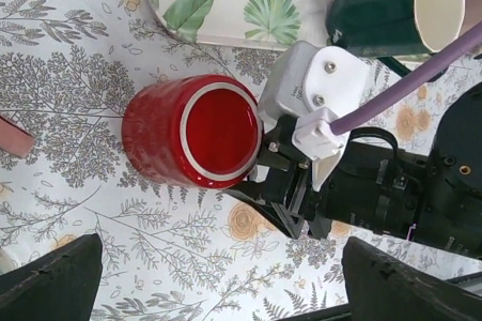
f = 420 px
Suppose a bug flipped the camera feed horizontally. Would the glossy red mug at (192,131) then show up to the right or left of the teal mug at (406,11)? right
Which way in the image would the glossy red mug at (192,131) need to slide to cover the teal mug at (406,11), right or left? right
